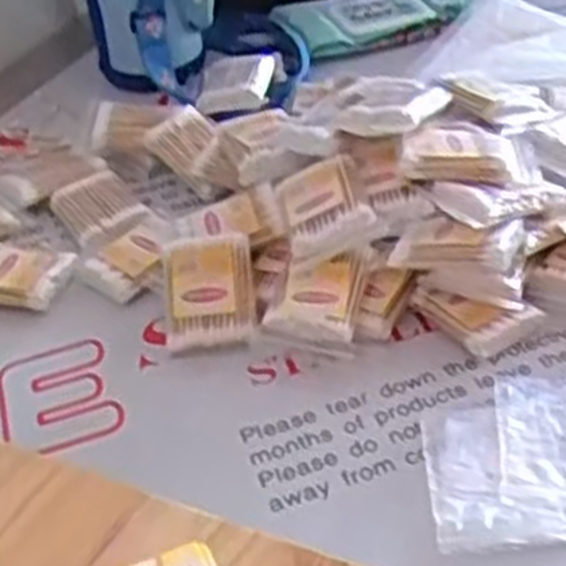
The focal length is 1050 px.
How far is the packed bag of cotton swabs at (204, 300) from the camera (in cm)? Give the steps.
Edges: (209, 236), (209, 347)
Physical span ≈ 7.3 cm
Apparent span = 347 - 236 = 111 px
Depth = focal length × physical span / apparent span = 1050 × 7.3 / 111 = 69.1 cm
